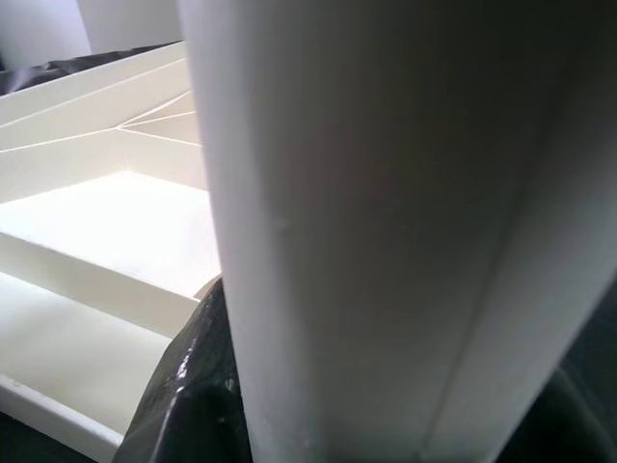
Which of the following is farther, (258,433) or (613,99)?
(258,433)

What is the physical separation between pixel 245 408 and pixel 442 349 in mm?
35

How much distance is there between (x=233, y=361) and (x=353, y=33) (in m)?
0.051

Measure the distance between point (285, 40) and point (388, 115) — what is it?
14 millimetres

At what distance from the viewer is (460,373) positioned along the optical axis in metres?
0.063

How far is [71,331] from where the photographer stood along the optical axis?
18.5 centimetres

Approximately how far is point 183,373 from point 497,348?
49 mm

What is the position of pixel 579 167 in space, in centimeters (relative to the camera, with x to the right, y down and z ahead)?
(3.3, -0.7, 4.8)

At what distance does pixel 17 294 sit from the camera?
0.204m

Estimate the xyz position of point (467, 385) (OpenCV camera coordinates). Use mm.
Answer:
(26, 26, 64)

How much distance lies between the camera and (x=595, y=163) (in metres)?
0.048

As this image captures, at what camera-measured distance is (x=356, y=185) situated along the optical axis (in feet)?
0.159

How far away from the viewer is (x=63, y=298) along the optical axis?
0.204m

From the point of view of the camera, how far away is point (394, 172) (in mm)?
47

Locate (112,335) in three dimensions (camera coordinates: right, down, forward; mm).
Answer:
(-93, 52, 184)

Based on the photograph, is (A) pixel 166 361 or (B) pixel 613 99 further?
(A) pixel 166 361

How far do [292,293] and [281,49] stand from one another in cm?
3.4

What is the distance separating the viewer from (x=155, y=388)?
0.061m

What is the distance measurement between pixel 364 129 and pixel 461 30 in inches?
0.54

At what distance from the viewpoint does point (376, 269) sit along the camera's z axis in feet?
0.175

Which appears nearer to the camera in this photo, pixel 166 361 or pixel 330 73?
pixel 330 73
